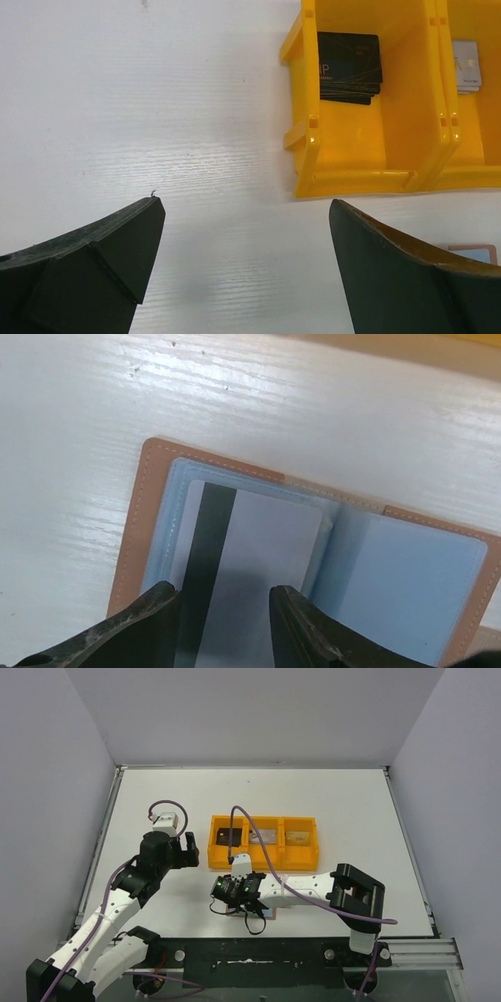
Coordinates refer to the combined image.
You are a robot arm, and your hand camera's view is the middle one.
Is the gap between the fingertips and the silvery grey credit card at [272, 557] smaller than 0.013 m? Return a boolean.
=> False
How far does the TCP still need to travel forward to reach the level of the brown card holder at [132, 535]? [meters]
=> Close to 0.029 m.
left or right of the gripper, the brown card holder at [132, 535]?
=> Easy: left.
